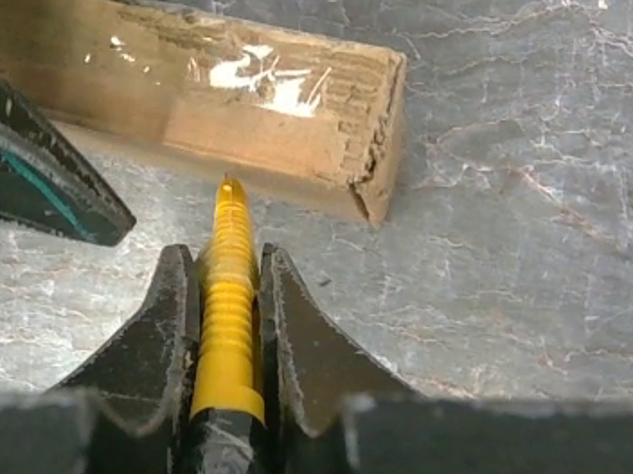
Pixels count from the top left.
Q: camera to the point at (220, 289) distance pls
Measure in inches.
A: 4.7in.
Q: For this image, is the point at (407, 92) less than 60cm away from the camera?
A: Yep.
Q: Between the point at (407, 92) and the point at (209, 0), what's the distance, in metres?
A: 0.096m.
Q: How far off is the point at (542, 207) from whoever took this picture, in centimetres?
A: 28.0cm.
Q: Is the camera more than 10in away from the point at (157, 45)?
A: Nope.
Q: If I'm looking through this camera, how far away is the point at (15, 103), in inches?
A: 5.0in.
